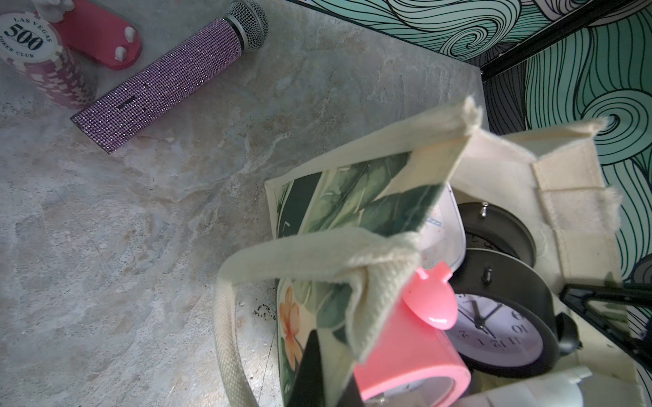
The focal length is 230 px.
1. quick check: pixel (447, 223) or pixel (215, 223) closer to cam?
pixel (447, 223)
2. distance from camera to pixel (267, 148)? Roughly is fine.
32 cm
3. What is the direct line distance between pixel (343, 119) and pixel (215, 223)? Roughly is fine.
25 cm
4. What is the Euclidean distance between pixel (227, 18) and pixel (146, 149)? Roughly is fine.
17 cm
5. farther from camera: pixel (343, 119) or pixel (227, 18)?
pixel (343, 119)
6. Estimate the distance from the camera to pixel (146, 149). Roughly is fine.
25 cm
